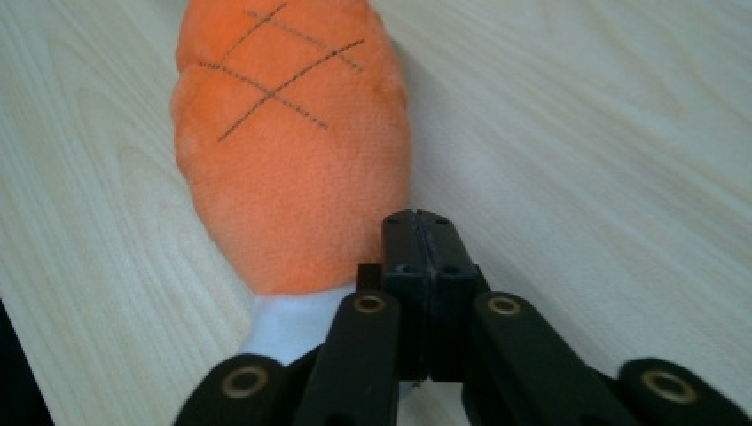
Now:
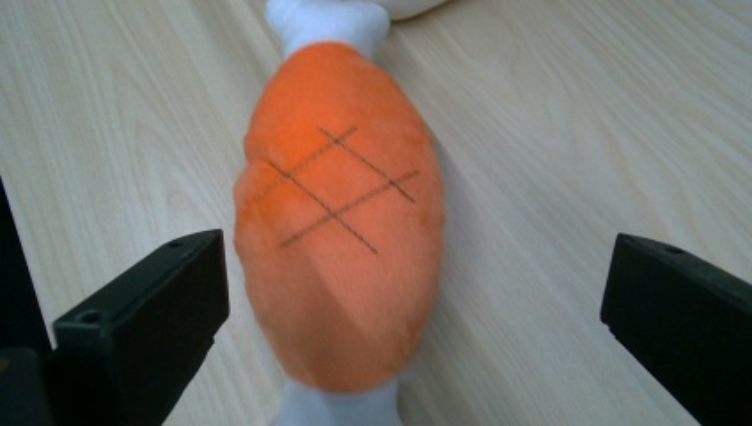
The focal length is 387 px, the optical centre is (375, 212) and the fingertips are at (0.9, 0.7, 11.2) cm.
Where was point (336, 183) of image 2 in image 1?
[269, 61]
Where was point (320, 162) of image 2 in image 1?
[249, 43]
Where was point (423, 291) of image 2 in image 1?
[387, 165]
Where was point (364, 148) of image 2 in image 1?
[297, 21]
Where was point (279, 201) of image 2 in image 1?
[210, 94]
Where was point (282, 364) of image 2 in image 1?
[246, 281]
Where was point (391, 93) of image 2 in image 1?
out of view
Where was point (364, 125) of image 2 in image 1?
[295, 0]
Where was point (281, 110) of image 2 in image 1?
[204, 8]
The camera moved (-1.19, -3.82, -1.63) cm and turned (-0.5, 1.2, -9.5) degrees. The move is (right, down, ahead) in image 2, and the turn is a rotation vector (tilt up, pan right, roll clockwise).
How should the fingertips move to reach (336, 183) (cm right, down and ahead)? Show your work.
In image 1: (269, 61)
Lens distortion: small
With the camera's turn undone = (269, 61) rotated by (0.5, -1.2, 9.5) degrees = (287, 40)
Disparity in y = 40 - 183 = -143 px
Pixels from centre = 40 - 212 = -172 px
Depth = (focal length * move down - pixels from centre * move ahead) / disparity = (387 * (-3.82) - (-172) * (-1.63)) / (-143) = (-1478.34 - 280.36) / (-143) = -1758.7 / (-143) = 12.3 cm
Right of the camera = (x - centre x) * depth / focal length = (336 - 375) * 12.3 / 387 = -1.2 cm
Down from the camera = (y - centre y) * depth / focal length = (183 - 212) * 12.3 / 387 = -0.9 cm
From the fingertips = (right, down, depth) - fingertips = (-1.2, -0.9, 12.3) - (0.9, 0.7, 11.2) = (-2.1, -1.6, 1.1) cm
Between the fingers? no
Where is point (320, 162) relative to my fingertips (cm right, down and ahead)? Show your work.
In image 1: (249, 43)
Lens distortion: small
With the camera's turn undone = (249, 43) rotated by (0.5, -1.2, 9.5) degrees = (270, 19)
Disparity in y = 19 - 162 = -143 px
Pixels from centre = 19 - 212 = -193 px
Depth = (focal length * move down - pixels from centre * move ahead) / disparity = (387 * (-3.82) - (-193) * (-1.63)) / (-143) = (-1478.34 - 314.59) / (-143) = -1792.93 / (-143) = 12.5 cm
Right of the camera = (x - centre x) * depth / focal length = (320 - 375) * 12.5 / 387 = -1.8 cm
Down from the camera = (y - centre y) * depth / focal length = (162 - 212) * 12.5 / 387 = -1.6 cm
From the fingertips = (right, down, depth) - fingertips = (-1.8, -1.6, 12.5) - (0.9, 0.7, 11.2) = (-2.7, -2.3, 1.3) cm
Between the fingers? no
